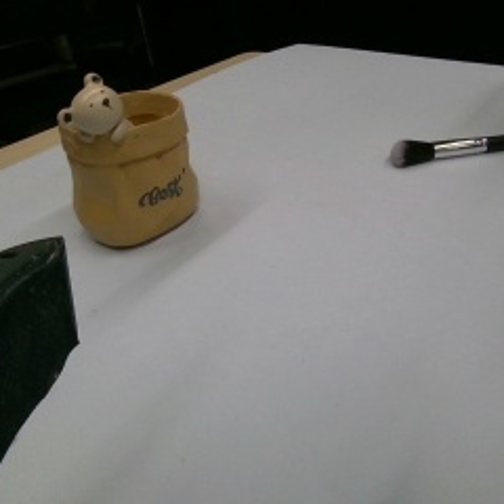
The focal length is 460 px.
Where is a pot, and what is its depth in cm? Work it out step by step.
Pixel: (135, 173)
Opposite edges: (116, 94), (145, 242)
Apparent size = √((145 − 116)² + (242 − 94)²) = 151 px
Actual size ≈ 9.3 cm
Depth = focal length × actual size / apparent size = 460 × 9.3 / 151 = 28.3 cm
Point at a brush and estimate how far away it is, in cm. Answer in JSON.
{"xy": [477, 143], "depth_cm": 36.9}
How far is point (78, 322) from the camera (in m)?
0.24
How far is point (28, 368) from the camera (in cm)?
7.5
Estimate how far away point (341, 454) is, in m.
0.18
